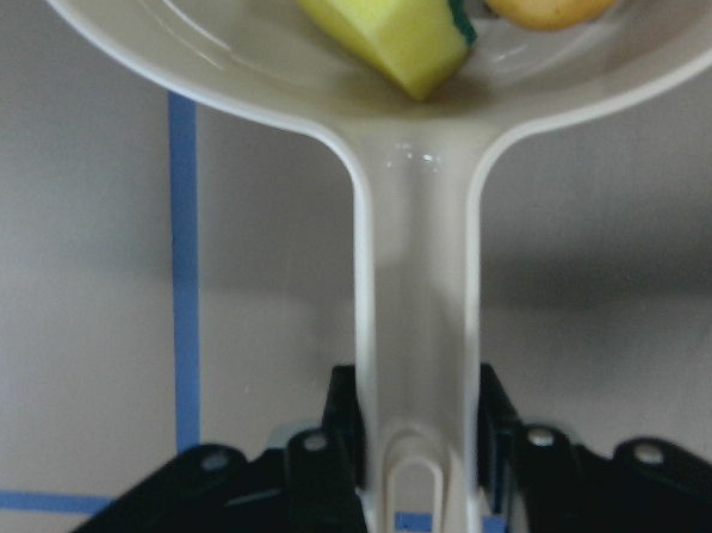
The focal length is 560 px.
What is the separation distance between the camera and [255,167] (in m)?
0.206

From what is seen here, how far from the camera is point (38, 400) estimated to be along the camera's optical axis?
9.20 inches

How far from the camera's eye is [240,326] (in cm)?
22.4

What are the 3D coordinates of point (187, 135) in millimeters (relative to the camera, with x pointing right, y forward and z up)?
(-61, 203, 47)

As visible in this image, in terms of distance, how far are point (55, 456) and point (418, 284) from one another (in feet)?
0.621

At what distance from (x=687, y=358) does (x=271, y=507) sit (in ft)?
0.661

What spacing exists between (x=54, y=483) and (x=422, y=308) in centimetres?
19.7

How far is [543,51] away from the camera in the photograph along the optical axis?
0.178 m

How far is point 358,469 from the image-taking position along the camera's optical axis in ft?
0.442

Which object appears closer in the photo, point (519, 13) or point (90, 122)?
point (519, 13)

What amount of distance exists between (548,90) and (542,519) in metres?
0.119

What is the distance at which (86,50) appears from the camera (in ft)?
0.639

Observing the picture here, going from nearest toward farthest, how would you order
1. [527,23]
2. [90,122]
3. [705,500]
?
1. [705,500]
2. [527,23]
3. [90,122]

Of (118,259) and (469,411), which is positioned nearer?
(469,411)

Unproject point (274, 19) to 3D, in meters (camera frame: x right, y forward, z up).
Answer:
(-0.026, 0.181, 0.081)

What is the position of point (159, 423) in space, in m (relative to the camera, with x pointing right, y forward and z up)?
(-0.082, 0.237, -0.066)

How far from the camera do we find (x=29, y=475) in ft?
0.800

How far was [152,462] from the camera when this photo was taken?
242mm

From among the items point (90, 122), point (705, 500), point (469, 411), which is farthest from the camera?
point (90, 122)

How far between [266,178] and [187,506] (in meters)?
0.136

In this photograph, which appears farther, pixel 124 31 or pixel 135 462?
pixel 135 462

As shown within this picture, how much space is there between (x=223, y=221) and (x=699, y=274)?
0.189 metres

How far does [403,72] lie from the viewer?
0.162m
